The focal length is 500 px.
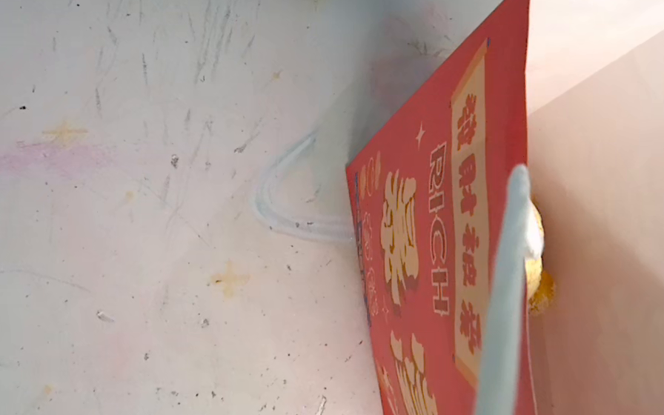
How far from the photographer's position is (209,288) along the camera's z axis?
0.375 m

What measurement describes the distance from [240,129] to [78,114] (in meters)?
0.098

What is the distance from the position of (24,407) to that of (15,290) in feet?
0.210

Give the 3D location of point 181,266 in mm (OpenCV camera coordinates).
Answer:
(-94, 36, 375)

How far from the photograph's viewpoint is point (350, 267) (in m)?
0.388

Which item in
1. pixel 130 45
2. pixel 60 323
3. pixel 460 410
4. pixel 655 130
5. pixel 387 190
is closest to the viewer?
pixel 460 410

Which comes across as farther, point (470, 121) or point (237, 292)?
point (237, 292)

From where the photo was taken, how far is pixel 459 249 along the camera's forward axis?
0.168 meters

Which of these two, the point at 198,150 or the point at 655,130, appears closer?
the point at 655,130

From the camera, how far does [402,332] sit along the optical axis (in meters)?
0.261

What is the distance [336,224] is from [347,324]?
0.069m

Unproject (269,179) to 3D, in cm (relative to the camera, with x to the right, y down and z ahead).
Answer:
(-4.1, -1.9, 38.9)

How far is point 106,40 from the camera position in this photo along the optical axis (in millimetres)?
389

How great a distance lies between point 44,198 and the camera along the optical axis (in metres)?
0.372

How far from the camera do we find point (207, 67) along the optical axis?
394mm

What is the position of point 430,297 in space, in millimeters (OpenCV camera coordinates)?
(42, 35, 206)

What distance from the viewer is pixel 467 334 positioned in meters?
0.165

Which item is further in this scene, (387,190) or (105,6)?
(105,6)

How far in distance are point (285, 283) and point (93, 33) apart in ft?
0.680

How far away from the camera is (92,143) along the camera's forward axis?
37.9 cm

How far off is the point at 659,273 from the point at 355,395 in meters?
0.228

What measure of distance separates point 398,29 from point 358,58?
4.4 cm

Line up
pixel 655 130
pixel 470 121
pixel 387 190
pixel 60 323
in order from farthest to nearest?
pixel 60 323 → pixel 387 190 → pixel 655 130 → pixel 470 121
